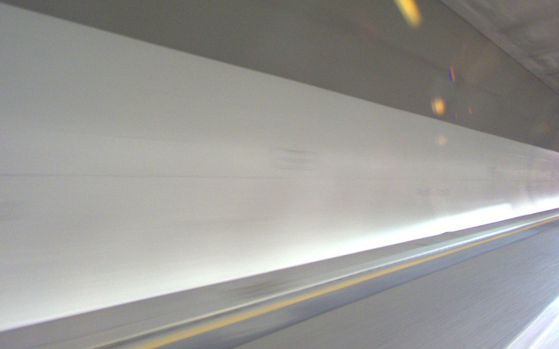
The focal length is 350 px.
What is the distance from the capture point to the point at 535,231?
398 inches

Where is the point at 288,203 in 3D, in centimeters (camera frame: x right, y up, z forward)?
(15, -47, 588)

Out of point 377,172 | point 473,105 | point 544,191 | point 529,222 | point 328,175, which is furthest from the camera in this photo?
point 544,191

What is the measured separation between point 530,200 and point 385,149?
11.2 m

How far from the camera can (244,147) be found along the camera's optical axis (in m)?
5.41

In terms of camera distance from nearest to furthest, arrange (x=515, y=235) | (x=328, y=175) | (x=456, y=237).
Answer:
(x=328, y=175)
(x=456, y=237)
(x=515, y=235)

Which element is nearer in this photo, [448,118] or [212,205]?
[212,205]

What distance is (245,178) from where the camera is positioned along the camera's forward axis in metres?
5.39

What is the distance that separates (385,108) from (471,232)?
4315mm

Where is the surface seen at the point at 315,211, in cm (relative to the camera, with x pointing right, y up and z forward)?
(64, -64, 624)

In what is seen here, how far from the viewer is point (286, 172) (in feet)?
19.5

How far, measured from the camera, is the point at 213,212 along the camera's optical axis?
16.2 ft

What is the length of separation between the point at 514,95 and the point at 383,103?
7.03 metres

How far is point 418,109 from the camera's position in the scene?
8.46 metres

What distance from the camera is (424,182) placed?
8995 millimetres

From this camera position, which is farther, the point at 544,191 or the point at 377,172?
the point at 544,191

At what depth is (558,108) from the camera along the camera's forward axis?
1500 centimetres

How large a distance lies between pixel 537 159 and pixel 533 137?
1682 mm

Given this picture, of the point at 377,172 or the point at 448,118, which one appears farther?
the point at 448,118

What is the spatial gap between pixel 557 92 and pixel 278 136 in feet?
45.1

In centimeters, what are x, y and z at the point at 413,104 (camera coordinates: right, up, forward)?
(316, 161, 822)

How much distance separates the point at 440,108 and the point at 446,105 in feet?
1.24

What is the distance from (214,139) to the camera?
16.6 feet
